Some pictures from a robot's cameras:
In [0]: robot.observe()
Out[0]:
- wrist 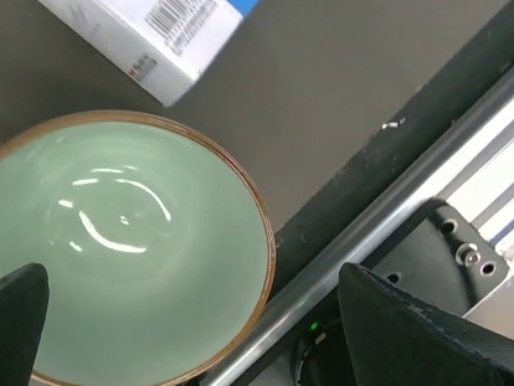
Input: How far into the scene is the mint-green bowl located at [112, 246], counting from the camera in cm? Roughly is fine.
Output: 22 centimetres
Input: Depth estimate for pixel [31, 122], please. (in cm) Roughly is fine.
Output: 21 centimetres
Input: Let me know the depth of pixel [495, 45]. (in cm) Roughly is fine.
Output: 26 centimetres
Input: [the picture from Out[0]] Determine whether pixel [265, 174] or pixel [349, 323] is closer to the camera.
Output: pixel [349, 323]
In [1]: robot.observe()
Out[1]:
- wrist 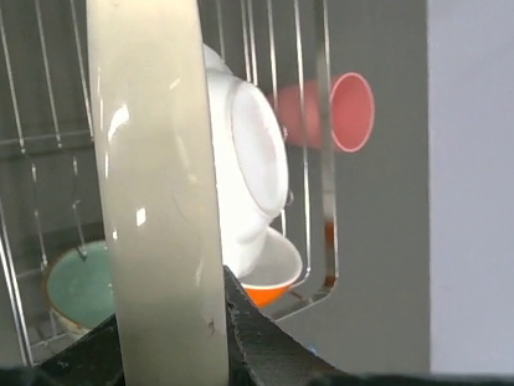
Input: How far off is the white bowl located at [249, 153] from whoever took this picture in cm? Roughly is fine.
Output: 40 centimetres
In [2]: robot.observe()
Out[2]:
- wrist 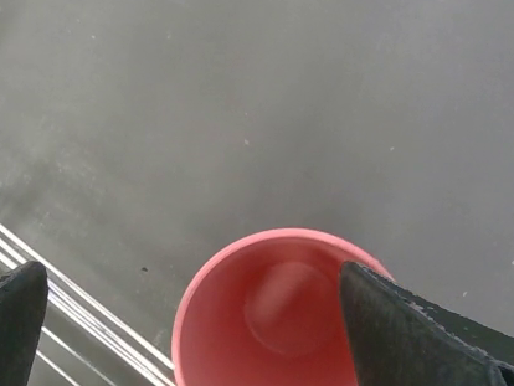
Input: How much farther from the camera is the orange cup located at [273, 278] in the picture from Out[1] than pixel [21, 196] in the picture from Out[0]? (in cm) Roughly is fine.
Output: 24 centimetres
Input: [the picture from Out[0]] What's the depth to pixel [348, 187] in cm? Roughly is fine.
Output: 28 centimetres
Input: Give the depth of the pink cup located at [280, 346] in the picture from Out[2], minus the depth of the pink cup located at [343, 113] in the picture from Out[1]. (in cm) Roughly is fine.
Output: -27 centimetres
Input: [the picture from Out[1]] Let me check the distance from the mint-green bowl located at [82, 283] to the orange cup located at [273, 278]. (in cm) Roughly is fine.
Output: 16 centimetres
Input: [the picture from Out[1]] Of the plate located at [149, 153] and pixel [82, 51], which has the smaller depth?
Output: the plate located at [149, 153]
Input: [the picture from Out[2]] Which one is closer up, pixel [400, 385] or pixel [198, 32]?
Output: pixel [400, 385]
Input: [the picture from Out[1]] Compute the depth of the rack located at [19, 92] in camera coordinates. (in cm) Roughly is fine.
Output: 39 centimetres
